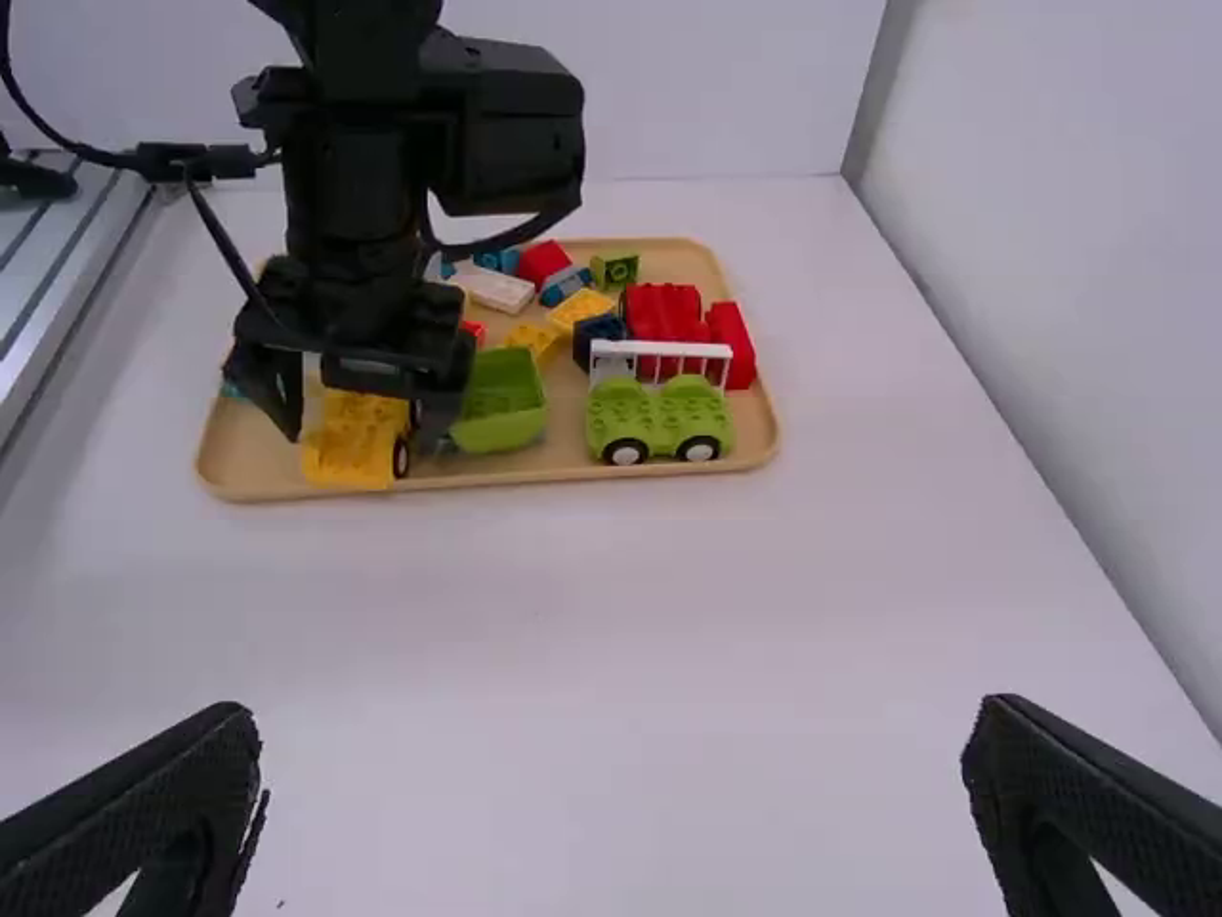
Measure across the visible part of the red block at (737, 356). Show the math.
Real size ≈ 6.9 cm
Opposite edges: (719, 301), (747, 387)
Apparent size = sqrt((747 - 719)^2 + (387 - 301)^2) = 90 px
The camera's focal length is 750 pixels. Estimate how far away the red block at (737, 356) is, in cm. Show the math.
Distance from the camera = focal length * real size / apparent size = 750 * 6.9 / 90 = 57.5 cm
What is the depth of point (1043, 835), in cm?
8.2
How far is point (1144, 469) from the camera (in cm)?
45.4
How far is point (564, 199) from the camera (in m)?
0.35
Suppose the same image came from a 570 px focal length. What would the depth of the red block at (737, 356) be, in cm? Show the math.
Distance from the camera = focal length * real size / apparent size = 570 * 6.9 / 90 = 43.7 cm
